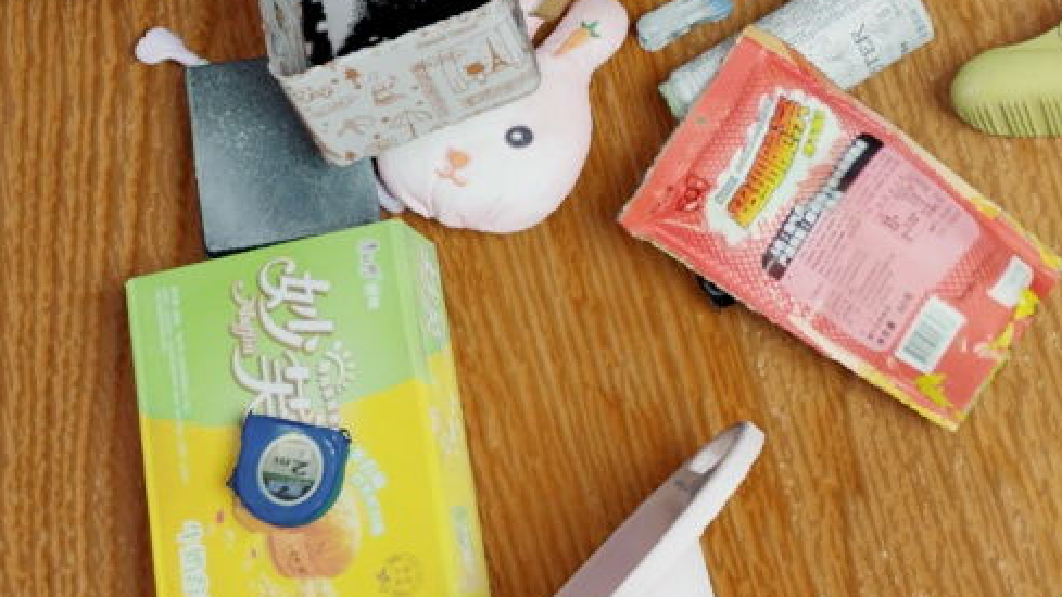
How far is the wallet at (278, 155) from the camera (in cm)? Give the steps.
Edges: (256, 58), (291, 241)
Real size: about 10.4 cm
Size in the image = sqrt((291 - 256)^2 + (241 - 58)^2) = 186 px
Focal length: about 1990 px
Distance from the camera = focal length * real size / size in the image = 1990 * 10.4 / 186 = 111.3 cm
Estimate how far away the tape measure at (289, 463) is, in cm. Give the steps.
Edges: (235, 461), (342, 484)
Real size: about 5.5 cm
Size in the image = sqrt((342 - 235)^2 + (484 - 461)^2) = 109 px
Distance from the camera = focal length * real size / size in the image = 1990 * 5.5 / 109 = 100.4 cm
